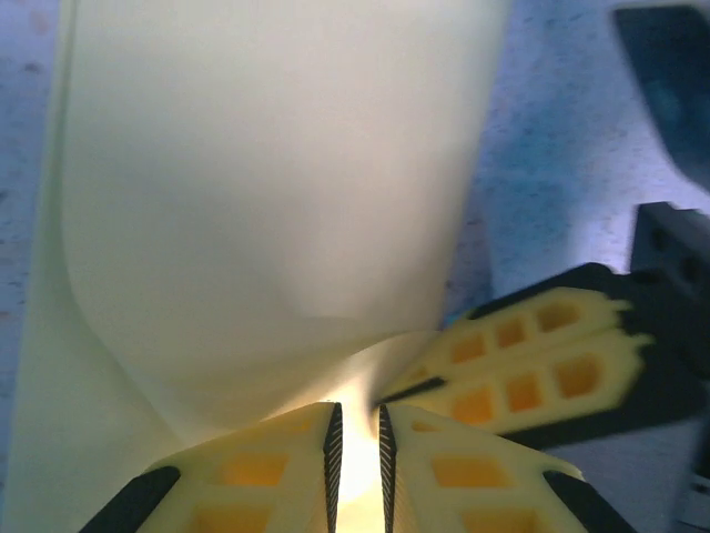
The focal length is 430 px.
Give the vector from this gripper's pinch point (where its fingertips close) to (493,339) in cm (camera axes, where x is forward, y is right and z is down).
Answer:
(1.7, 3.4, -1.6)

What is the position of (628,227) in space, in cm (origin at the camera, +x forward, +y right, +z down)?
(20.1, 12.8, -1.8)

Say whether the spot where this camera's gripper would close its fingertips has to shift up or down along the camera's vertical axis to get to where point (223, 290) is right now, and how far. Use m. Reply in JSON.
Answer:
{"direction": "up", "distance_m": 0.030}

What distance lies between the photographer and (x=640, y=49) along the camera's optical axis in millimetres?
86

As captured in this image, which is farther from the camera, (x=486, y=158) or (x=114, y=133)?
(x=486, y=158)

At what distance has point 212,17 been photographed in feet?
0.23

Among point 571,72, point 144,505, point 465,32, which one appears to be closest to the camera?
point 144,505

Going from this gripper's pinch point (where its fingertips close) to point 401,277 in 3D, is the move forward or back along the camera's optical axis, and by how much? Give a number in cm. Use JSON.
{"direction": "forward", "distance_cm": 1.9}

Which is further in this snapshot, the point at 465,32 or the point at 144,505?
the point at 465,32

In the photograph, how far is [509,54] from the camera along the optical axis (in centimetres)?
12.0

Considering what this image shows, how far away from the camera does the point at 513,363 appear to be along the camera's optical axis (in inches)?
3.90

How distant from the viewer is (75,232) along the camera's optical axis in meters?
0.07

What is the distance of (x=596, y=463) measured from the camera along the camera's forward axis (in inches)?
3.01

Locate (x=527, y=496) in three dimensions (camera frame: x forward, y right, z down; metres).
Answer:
(0.057, 0.023, 0.031)

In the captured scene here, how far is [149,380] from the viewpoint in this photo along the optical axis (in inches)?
3.05

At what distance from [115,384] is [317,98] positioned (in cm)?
6.5

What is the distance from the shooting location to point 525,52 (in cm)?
12.4

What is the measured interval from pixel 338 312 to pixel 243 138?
45mm

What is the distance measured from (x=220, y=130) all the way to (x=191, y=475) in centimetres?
5.6

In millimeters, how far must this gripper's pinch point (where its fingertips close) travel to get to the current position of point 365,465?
35

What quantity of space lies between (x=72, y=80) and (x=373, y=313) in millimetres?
76

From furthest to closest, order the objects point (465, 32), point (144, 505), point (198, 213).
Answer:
point (465, 32), point (198, 213), point (144, 505)

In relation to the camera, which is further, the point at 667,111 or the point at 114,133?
the point at 667,111

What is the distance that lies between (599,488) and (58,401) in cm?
9.6

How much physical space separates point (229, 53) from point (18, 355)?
0.06 meters

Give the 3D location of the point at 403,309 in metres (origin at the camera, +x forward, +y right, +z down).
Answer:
(0.115, 0.013, 0.012)

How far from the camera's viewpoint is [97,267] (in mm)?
68
